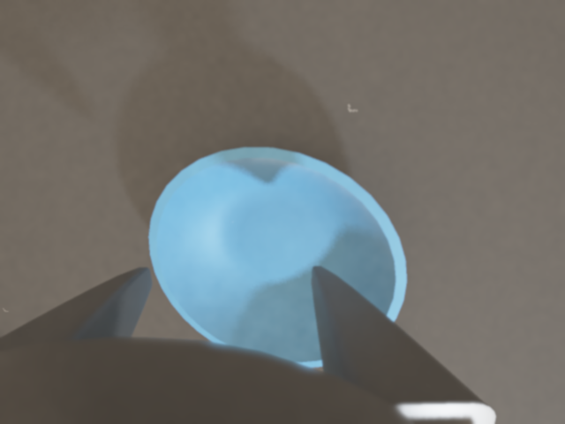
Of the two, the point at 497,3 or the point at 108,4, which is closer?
the point at 497,3

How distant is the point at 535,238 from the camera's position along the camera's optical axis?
0.344 feet

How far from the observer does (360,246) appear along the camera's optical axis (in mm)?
110

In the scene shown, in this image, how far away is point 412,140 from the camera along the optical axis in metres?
0.100

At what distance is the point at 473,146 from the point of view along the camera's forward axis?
97 mm

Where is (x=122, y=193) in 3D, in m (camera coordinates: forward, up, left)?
(0.135, 0.008, 0.068)

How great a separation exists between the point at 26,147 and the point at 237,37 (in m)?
0.106

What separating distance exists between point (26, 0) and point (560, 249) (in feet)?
0.649

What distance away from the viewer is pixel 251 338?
12.8 centimetres

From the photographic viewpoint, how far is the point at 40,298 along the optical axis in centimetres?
18.0

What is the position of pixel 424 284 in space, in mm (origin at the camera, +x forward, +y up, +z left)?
(122, -28, -54)

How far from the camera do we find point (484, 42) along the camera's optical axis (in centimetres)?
8.6

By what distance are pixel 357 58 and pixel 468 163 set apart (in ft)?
0.156

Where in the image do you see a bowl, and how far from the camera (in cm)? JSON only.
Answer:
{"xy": [267, 246], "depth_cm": 12.5}

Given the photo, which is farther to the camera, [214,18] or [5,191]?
[5,191]

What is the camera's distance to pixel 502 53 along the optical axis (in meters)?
0.086

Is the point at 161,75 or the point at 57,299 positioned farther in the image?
the point at 57,299
